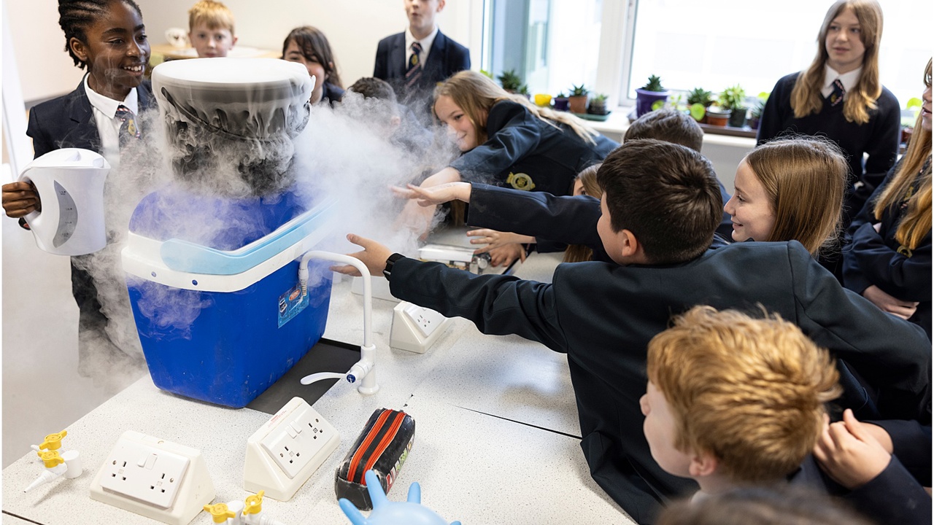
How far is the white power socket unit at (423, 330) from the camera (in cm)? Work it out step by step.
Opposite edges: (393, 308), (450, 321)
True span ≈ 13.6 cm
Span in the image = √((450 - 393)² + (321 - 308)²) = 58 px
Focal length ≈ 660 px
Distance = focal length × true span / span in the image = 660 × 13.6 / 58 = 154.8 cm
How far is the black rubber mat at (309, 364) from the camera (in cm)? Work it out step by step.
Opposite edges: (246, 407), (359, 347)
True span ≈ 27.8 cm
Span in the image = √((359 - 246)² + (407 - 347)²) = 128 px
Distance = focal length × true span / span in the image = 660 × 27.8 / 128 = 143.3 cm
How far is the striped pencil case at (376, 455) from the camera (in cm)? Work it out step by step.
Opposite edges: (406, 413), (349, 500)
True span ≈ 17.3 cm
Span in the image = √((406 - 349)² + (500 - 413)²) = 104 px
Distance = focal length × true span / span in the image = 660 × 17.3 / 104 = 109.8 cm
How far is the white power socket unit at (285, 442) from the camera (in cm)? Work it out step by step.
Opposite edges: (316, 411), (245, 490)
True span ≈ 17.8 cm
Span in the image = √((316 - 245)² + (490 - 411)²) = 106 px
Distance = focal length × true span / span in the image = 660 × 17.8 / 106 = 110.8 cm
